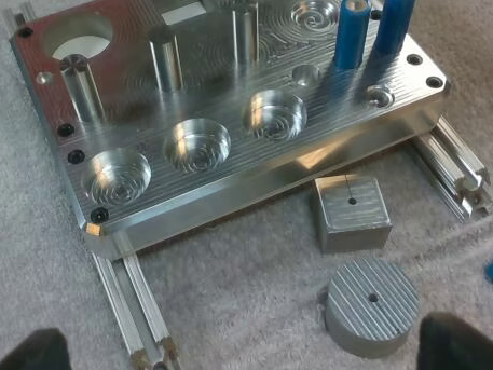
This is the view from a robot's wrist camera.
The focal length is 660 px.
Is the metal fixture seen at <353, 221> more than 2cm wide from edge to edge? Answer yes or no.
yes
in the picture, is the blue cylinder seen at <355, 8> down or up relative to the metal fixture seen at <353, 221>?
up
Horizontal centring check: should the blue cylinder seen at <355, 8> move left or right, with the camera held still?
left
